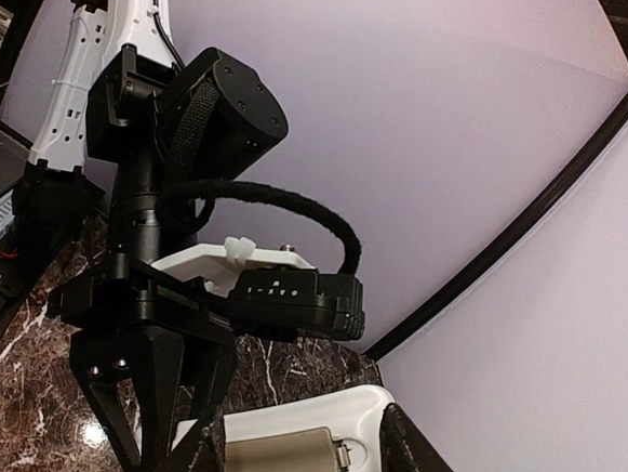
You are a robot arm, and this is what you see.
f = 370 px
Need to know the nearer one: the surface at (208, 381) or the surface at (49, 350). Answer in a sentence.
Comparing how far the surface at (208, 381) and the surface at (49, 350) are from the camera, the nearer is the surface at (208, 381).

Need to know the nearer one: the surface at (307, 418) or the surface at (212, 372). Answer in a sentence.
Comparing how far the surface at (307, 418) and the surface at (212, 372) are from the camera, the nearer is the surface at (307, 418).

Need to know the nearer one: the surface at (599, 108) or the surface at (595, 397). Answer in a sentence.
Comparing how far the surface at (599, 108) and the surface at (595, 397) are from the camera, the nearer is the surface at (595, 397).

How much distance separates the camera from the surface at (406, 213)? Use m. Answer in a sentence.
The distance between the lens and the surface at (406, 213) is 0.713 meters.

